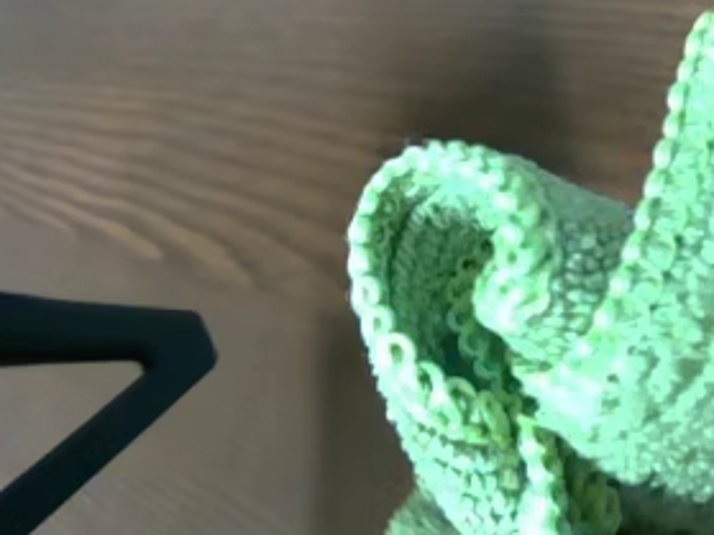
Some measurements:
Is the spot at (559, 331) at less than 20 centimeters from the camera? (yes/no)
yes
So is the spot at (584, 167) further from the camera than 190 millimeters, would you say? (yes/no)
yes
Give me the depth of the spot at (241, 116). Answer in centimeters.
38.2 centimeters
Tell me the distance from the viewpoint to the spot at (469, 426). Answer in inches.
3.2 inches
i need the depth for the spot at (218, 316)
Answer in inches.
13.5 inches
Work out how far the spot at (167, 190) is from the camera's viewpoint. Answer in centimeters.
40.0 centimeters
